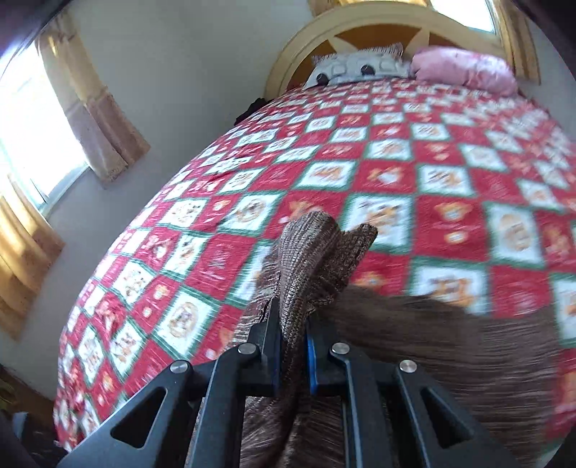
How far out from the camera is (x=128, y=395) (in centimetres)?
19.0

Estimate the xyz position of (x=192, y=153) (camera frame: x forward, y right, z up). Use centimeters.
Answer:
(148.5, -76.0, 73.4)

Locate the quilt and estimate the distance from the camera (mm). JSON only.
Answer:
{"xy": [396, 162], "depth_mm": 313}

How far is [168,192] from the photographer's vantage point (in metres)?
0.609

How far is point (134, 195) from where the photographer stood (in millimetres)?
1186

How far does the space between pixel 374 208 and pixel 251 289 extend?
0.179m

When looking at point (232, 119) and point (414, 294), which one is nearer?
point (414, 294)

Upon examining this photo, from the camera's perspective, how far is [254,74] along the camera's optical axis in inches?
53.05

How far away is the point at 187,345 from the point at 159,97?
5.712ft

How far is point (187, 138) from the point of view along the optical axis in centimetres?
141.7

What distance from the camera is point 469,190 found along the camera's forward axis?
0.735 ft

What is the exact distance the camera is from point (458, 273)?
0.170m

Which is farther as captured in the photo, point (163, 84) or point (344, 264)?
point (163, 84)

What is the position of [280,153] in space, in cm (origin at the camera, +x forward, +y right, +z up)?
(47.4, -2.2, 21.7)

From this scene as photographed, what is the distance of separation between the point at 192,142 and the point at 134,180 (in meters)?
0.562

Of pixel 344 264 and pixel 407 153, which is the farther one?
pixel 407 153

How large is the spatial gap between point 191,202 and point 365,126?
0.449 meters

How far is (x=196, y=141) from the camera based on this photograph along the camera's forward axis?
4.894 ft
